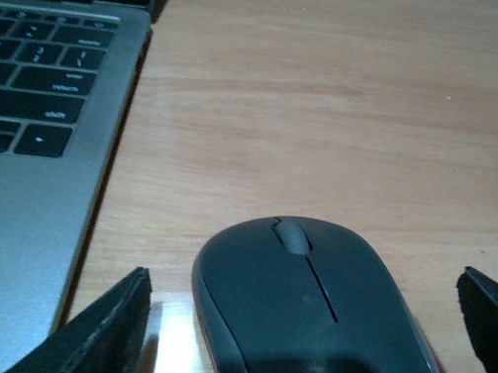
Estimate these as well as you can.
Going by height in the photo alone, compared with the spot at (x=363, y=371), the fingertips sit higher.
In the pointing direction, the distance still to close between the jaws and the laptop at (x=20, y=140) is 0.060 m.
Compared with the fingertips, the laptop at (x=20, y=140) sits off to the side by 0.101 m left.
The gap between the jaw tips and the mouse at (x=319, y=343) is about 0.016 m.
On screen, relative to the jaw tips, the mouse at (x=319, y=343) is lower.
